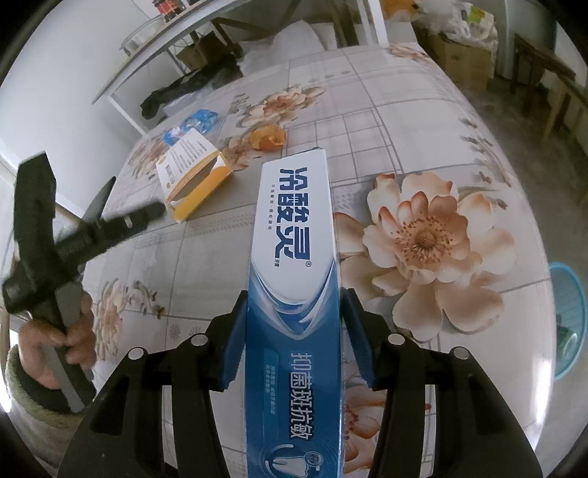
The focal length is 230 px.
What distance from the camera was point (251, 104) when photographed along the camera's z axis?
10.22 inches

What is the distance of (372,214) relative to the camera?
0.429 ft

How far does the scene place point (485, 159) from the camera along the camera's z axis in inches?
4.60

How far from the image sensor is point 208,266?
16.0 centimetres

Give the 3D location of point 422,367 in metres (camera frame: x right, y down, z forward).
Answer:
(0.041, 0.041, 0.059)

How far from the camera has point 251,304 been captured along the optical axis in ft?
0.362

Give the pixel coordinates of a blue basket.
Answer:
[570, 320]

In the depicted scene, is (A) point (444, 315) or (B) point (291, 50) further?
(B) point (291, 50)

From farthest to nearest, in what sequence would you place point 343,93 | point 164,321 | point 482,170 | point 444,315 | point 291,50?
point 291,50 > point 343,93 > point 164,321 > point 482,170 > point 444,315

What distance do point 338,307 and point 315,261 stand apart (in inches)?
1.03

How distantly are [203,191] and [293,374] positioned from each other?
0.159 metres

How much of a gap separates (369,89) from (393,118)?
6.5cm

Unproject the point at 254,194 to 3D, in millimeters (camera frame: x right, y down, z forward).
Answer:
(-35, -39, 176)

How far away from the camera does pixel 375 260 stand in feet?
0.387

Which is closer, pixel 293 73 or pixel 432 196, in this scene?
pixel 432 196

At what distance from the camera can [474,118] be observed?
136mm

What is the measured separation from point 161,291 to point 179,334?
4.7cm

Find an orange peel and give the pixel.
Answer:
(268,137)

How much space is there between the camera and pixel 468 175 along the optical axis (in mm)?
117
